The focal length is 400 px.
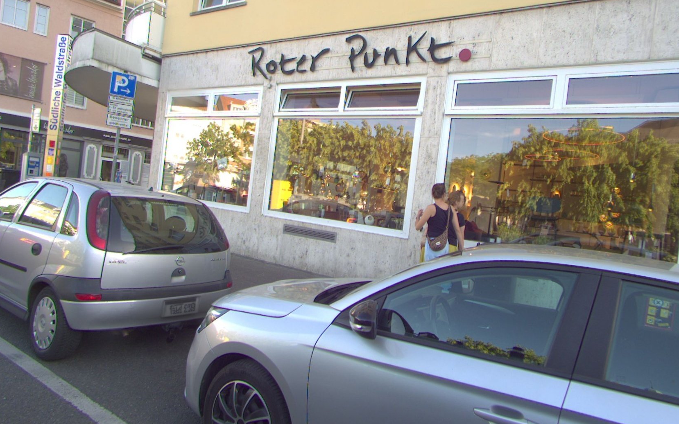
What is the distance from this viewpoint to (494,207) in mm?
10998

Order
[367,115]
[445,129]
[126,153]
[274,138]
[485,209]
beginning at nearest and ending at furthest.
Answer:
[445,129]
[367,115]
[274,138]
[485,209]
[126,153]

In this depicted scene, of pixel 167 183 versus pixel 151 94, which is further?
pixel 151 94

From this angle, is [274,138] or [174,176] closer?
[274,138]

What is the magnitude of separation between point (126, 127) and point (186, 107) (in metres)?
3.10

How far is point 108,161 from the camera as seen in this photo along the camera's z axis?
25.4 m

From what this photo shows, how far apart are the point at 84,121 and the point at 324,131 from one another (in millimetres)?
16994

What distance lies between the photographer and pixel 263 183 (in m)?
8.36

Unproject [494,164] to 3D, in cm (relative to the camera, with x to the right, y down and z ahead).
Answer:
(432, -128, 1104)

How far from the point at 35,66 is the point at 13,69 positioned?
98 centimetres

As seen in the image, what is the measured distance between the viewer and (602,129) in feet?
19.5

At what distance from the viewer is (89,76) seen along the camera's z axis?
10.2 metres

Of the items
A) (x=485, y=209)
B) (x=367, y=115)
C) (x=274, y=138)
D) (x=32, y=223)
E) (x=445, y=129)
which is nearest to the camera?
(x=32, y=223)

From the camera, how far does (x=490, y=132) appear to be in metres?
11.2

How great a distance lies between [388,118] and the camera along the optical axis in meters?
6.87

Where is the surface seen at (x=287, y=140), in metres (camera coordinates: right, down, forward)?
(-1.10, -1.45, 8.63)

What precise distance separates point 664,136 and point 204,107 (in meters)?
11.0

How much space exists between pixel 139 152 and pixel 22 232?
24858mm

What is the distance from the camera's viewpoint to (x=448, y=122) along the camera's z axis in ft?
20.7

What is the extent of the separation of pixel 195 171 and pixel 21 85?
1922 centimetres

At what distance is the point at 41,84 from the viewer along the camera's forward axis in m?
23.2

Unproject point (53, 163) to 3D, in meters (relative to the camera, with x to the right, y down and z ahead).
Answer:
(-10.94, -1.80, 16.01)

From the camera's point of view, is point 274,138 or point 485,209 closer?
point 274,138
